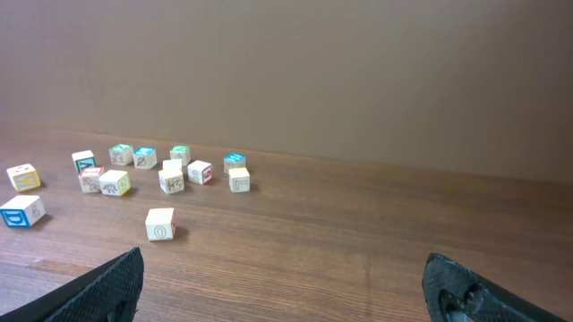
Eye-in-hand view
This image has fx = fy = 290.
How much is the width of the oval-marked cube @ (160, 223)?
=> 3.4 centimeters
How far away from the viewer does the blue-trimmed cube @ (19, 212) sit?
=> 37.0 centimeters
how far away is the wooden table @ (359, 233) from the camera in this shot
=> 40.4 centimeters
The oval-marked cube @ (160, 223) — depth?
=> 35.9 centimeters
